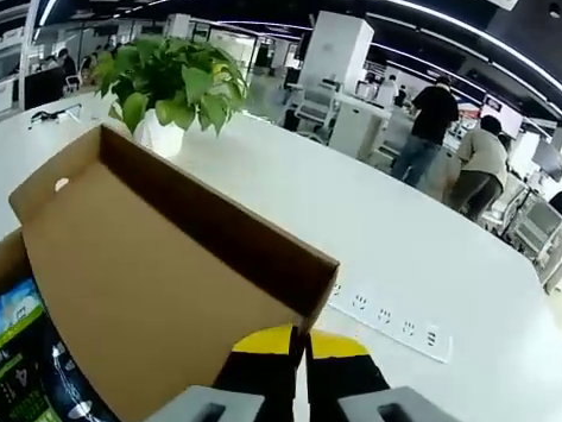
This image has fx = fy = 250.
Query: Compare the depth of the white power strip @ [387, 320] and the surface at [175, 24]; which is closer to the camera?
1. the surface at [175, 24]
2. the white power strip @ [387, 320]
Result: 2
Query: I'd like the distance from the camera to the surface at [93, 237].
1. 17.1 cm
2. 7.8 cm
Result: 1
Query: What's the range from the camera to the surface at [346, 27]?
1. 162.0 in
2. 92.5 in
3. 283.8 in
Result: 1
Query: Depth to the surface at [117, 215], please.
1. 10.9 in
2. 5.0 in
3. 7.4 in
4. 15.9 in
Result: 3
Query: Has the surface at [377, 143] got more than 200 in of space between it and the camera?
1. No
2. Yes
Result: 1
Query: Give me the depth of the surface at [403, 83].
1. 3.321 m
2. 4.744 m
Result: 2
